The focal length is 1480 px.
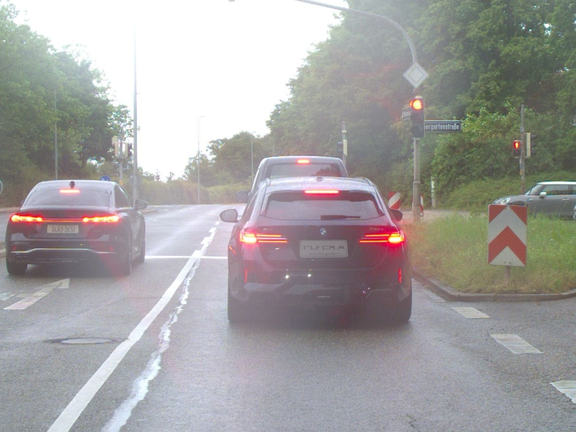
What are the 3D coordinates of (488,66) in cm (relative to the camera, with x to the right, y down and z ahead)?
(940, -693, 6921)

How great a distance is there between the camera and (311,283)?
47.5 ft

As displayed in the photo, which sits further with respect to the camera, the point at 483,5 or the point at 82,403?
the point at 483,5

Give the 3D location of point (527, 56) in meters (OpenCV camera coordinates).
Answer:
(10.90, -7.18, 67.19)

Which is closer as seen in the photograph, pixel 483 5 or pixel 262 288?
pixel 262 288

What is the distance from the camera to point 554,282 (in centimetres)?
1816

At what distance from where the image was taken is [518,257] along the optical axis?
18.2 m

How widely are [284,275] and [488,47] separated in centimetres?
5955

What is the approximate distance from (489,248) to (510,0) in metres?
48.8

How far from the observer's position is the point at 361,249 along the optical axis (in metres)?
14.4

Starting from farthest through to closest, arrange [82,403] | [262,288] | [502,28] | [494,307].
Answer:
[502,28], [494,307], [262,288], [82,403]

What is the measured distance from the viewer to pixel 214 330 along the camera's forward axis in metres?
14.6

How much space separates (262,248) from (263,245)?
0.11 feet

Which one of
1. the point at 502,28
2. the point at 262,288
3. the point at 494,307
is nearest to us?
the point at 262,288

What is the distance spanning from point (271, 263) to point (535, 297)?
4.68 m

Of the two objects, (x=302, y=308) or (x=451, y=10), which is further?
(x=451, y=10)

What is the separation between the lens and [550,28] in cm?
7220

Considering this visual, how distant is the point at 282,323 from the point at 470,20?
2282 inches

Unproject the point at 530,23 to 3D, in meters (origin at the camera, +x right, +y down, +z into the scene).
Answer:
(11.80, -9.30, 71.97)

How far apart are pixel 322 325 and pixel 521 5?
58.6 meters

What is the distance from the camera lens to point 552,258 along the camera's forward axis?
1883 centimetres

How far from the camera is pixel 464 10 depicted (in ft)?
230

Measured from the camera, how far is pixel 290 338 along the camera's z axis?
47.0 ft
